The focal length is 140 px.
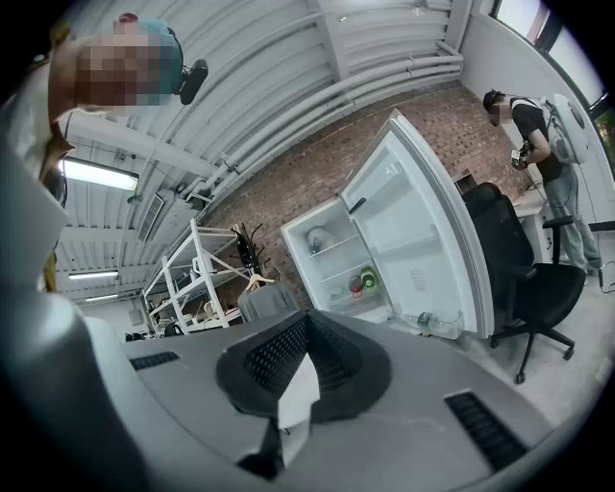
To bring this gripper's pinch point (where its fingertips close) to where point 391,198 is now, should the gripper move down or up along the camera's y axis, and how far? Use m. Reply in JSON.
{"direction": "up", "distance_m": 0.222}

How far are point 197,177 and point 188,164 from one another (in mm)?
272

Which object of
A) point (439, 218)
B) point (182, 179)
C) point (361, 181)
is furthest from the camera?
point (182, 179)

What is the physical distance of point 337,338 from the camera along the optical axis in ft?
0.241

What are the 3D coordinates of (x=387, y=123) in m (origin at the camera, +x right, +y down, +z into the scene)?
(0.258, -0.395, 0.361)

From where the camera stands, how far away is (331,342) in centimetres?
7.9

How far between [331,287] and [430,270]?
2.931 feet

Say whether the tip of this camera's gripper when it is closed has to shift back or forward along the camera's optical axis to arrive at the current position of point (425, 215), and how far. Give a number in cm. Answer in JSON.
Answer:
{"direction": "forward", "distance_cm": 27.5}

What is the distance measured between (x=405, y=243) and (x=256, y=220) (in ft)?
5.387

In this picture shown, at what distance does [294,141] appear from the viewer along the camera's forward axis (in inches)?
60.01

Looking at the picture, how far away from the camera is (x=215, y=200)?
1.920m

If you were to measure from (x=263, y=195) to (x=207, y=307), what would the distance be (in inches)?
54.65

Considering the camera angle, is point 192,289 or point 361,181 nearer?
point 361,181

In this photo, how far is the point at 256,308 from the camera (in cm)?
109.0

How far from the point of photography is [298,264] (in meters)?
0.948

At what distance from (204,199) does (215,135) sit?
0.851 meters

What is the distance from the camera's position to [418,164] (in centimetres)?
34.3

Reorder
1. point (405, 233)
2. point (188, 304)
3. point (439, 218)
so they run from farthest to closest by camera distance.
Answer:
1. point (188, 304)
2. point (405, 233)
3. point (439, 218)

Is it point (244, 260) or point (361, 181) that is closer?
point (361, 181)

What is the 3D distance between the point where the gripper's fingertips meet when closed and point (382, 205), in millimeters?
573

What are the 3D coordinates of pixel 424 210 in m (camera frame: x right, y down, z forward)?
(0.359, -0.103, 0.379)

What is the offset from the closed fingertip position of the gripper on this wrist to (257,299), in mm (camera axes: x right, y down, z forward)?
(-413, 398, 997)

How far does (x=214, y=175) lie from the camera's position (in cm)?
142.4

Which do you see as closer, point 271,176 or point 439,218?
point 439,218

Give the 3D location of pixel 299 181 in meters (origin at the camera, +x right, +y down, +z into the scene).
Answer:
(-0.106, -0.701, 1.550)

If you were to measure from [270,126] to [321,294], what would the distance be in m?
1.682

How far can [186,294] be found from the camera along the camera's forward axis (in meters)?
1.420
